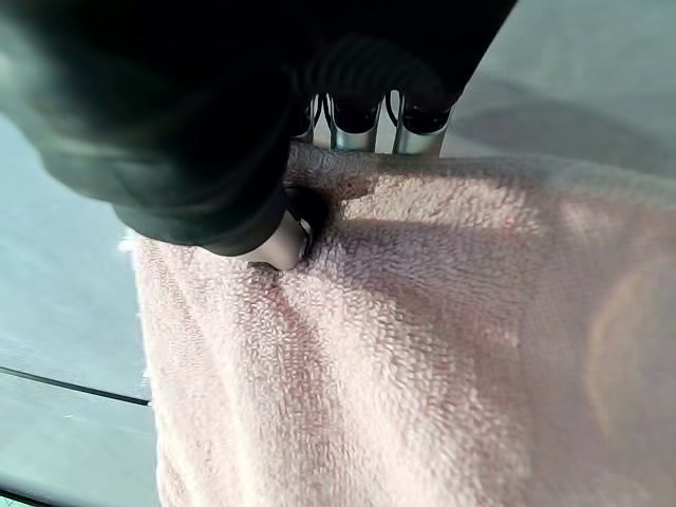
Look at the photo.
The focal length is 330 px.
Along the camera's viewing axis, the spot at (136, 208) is 0.060 metres out.
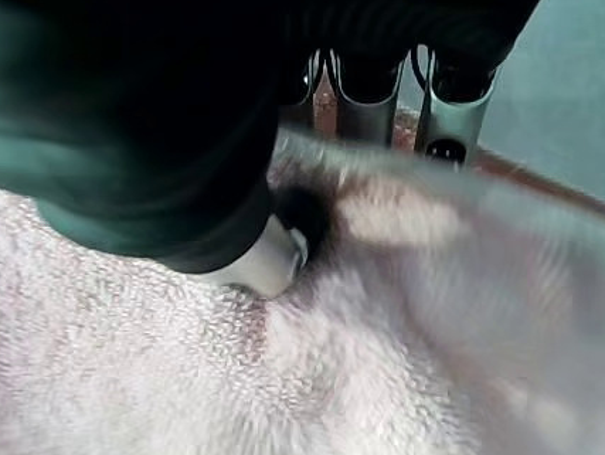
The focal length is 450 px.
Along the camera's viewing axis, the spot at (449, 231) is 0.105 metres out.
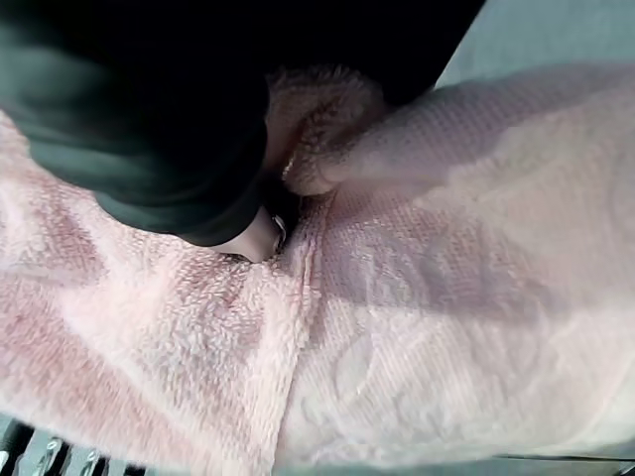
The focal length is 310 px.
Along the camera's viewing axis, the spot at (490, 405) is 0.104 metres out.
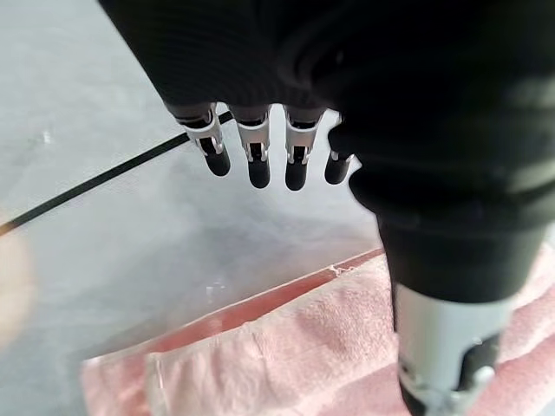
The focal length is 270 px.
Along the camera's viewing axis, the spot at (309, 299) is 0.204 metres out.
